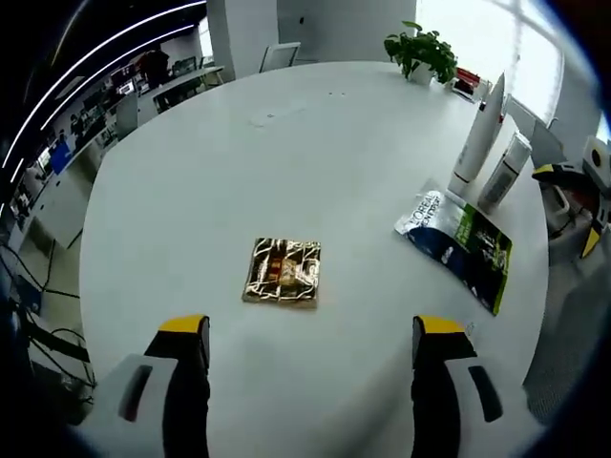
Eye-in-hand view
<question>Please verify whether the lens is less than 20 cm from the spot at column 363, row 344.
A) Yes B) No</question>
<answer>A)</answer>
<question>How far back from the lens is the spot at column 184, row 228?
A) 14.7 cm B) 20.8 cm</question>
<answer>B)</answer>
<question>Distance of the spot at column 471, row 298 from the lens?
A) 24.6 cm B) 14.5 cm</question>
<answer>B)</answer>
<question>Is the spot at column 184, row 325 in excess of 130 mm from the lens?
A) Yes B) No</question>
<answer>B)</answer>
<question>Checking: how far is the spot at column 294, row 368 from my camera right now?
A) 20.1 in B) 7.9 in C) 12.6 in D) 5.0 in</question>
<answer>D)</answer>
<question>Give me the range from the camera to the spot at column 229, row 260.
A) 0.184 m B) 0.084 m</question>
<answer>A)</answer>
